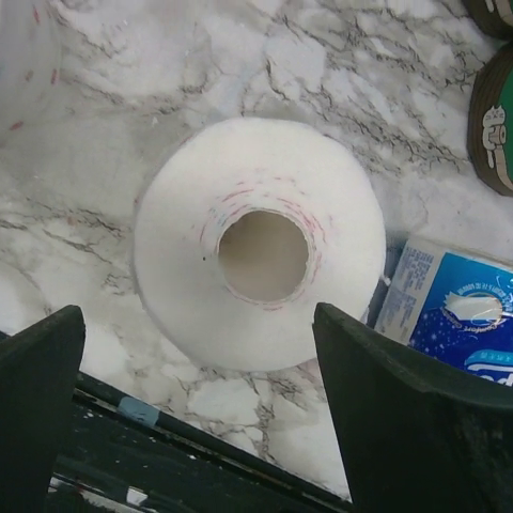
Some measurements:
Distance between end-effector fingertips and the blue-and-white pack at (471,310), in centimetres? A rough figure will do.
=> around 17 centimetres
